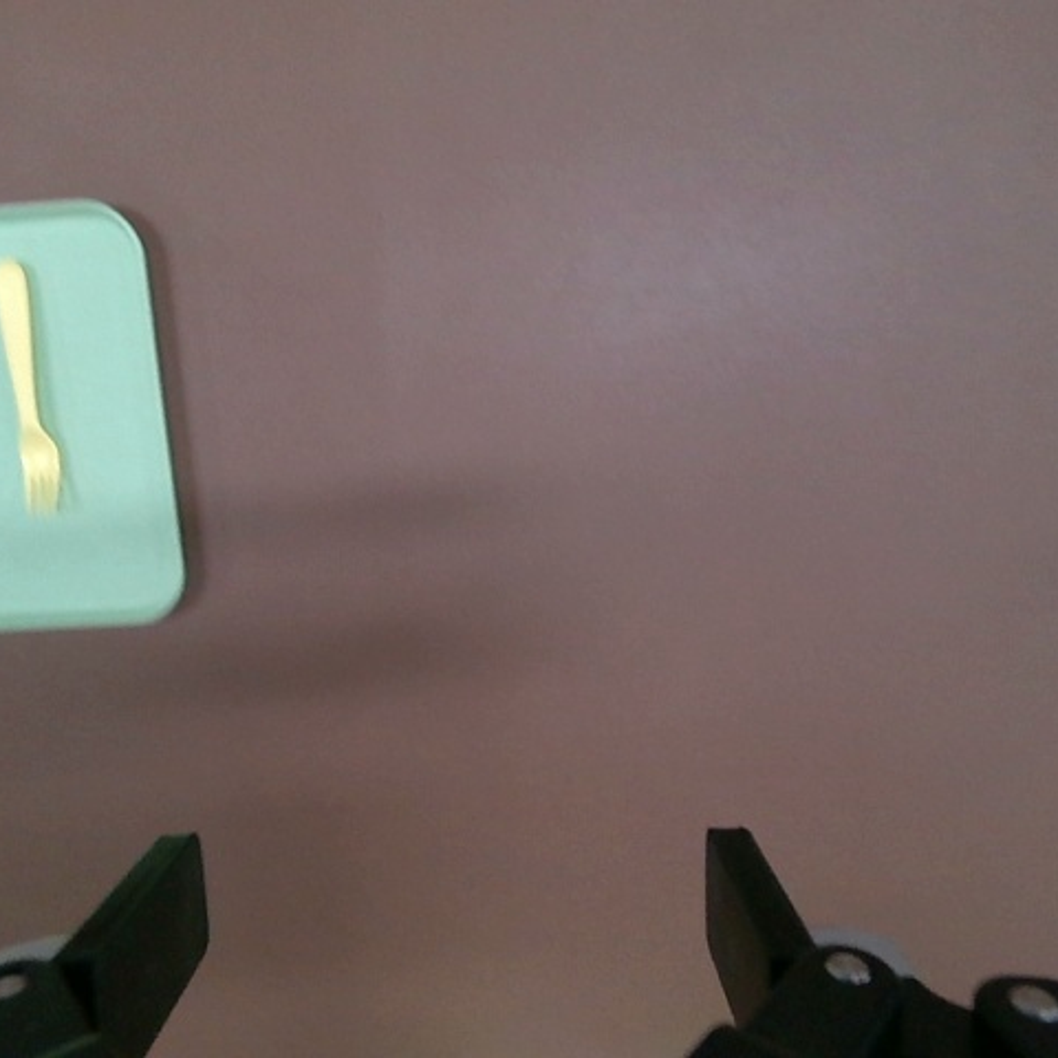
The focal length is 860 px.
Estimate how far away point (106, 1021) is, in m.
0.114
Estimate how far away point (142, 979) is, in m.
0.124
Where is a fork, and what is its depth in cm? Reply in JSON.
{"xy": [38, 452], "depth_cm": 54.8}
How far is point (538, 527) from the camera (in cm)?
55.5
